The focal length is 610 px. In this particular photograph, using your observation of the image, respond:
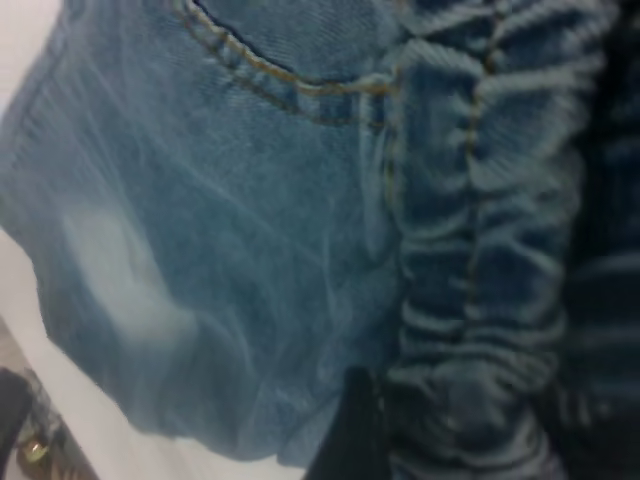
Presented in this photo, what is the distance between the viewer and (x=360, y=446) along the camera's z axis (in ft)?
0.31

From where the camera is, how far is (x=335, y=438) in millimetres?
97

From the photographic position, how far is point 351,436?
0.317ft

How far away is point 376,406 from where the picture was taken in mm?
106

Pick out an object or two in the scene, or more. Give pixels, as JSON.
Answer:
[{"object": "orange pocket stitching", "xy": [312, 89]}, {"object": "waistband", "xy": [480, 250]}]
